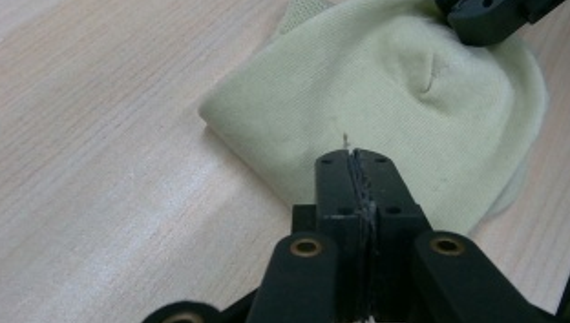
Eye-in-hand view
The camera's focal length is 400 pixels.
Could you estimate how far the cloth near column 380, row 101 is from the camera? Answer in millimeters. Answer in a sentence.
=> Measured from the camera, the cloth near column 380, row 101 is 118 mm away.
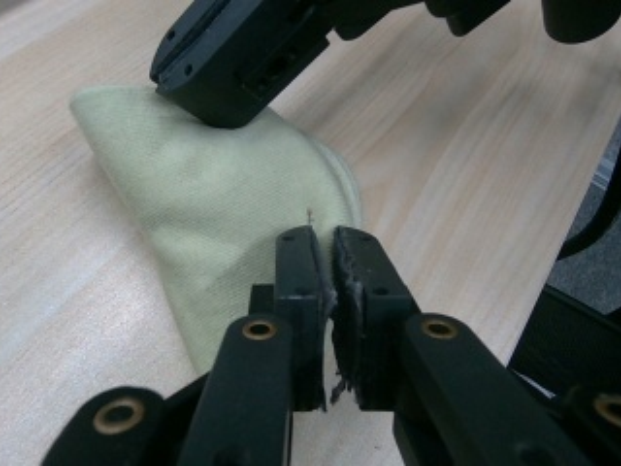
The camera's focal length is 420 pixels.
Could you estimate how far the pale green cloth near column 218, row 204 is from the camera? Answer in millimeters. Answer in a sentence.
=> Measured from the camera, the pale green cloth near column 218, row 204 is 94 mm away.
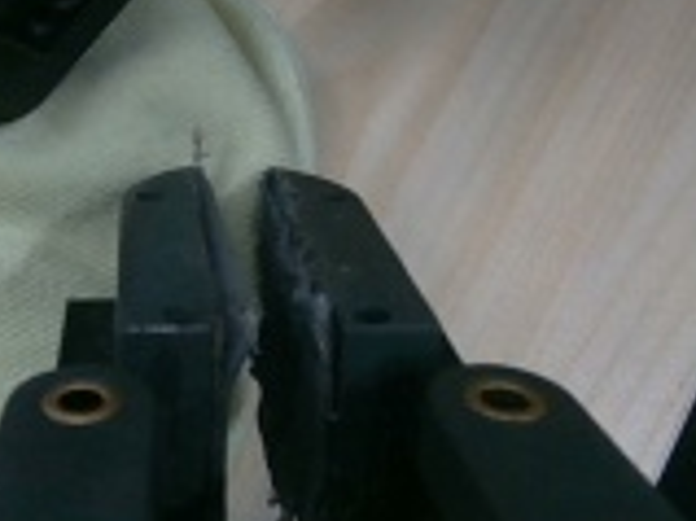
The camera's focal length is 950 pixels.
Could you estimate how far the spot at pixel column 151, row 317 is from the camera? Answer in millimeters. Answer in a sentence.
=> Measured from the camera, the spot at pixel column 151, row 317 is 69 mm away.
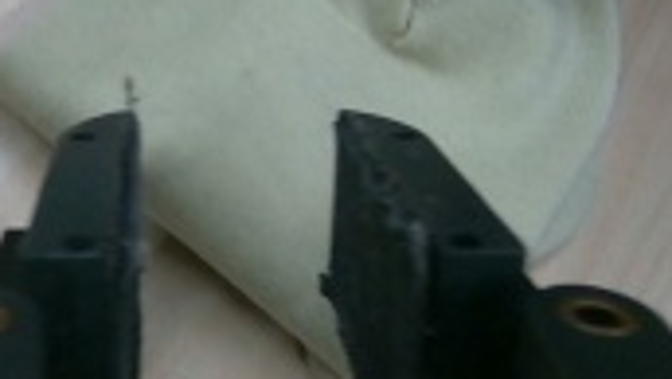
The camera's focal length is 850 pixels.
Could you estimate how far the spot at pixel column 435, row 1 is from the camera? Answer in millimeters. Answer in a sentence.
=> Measured from the camera, the spot at pixel column 435, row 1 is 150 mm away.
